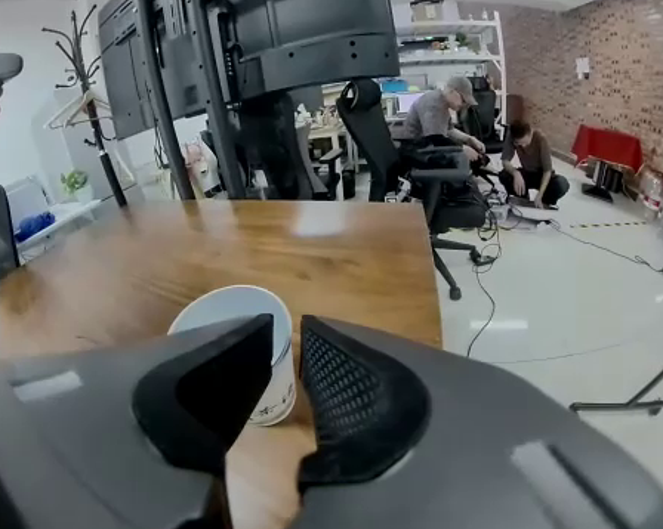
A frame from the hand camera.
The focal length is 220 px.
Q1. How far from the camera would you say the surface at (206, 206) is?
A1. Roughly 49.8 centimeters.

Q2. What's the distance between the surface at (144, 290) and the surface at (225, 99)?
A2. Roughly 51.1 centimeters.

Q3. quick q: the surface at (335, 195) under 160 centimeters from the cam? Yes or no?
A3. Yes.

